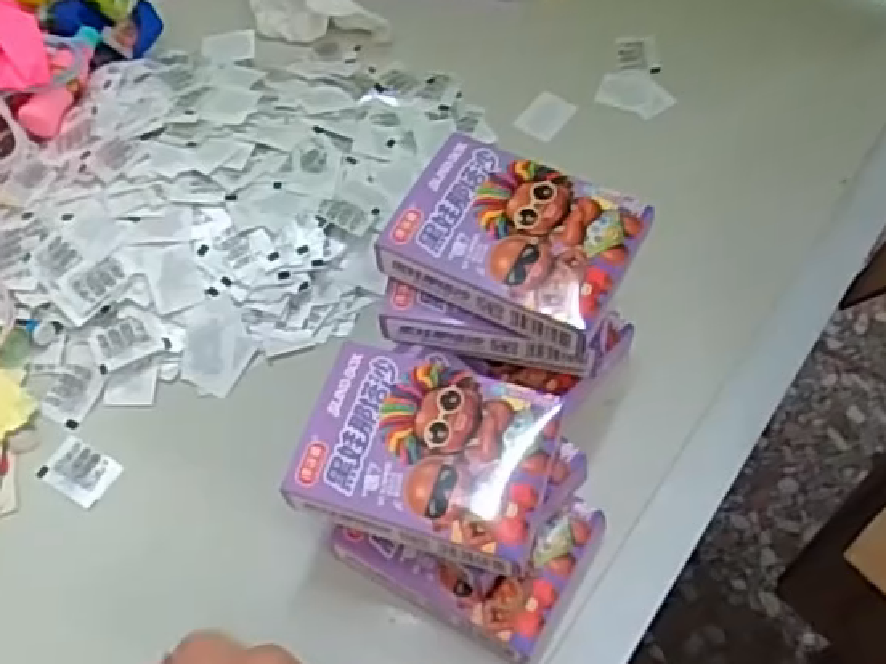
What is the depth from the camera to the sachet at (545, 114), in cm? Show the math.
Edges: (562, 97), (527, 135)
Physical size across the view ≈ 2.8 cm
Size in the image = √((562 - 527)² + (135 - 97)²) = 52 px
Focal length ≈ 910 px
Depth = focal length · physical size / size in the image = 910 · 2.8 / 52 = 49.0 cm
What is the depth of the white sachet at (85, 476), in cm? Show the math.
Edges: (53, 453), (107, 489)
Physical size across the view ≈ 2.9 cm
Size in the image = √((107 - 53)² + (489 - 453)²) = 65 px
Depth = focal length · physical size / size in the image = 910 · 2.9 / 65 = 40.6 cm
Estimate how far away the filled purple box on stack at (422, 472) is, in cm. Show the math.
Edges: (312, 411), (546, 489)
Physical size across the view ≈ 9.3 cm
Size in the image = √((546 - 312)² + (489 - 411)²) = 247 px
Depth = focal length · physical size / size in the image = 910 · 9.3 / 247 = 34.3 cm
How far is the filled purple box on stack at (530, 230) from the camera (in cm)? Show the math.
Edges: (407, 193), (617, 286)
Physical size across the view ≈ 9.2 cm
Size in the image = √((617 - 407)² + (286 - 193)²) = 230 px
Depth = focal length · physical size / size in the image = 910 · 9.2 / 230 = 36.4 cm
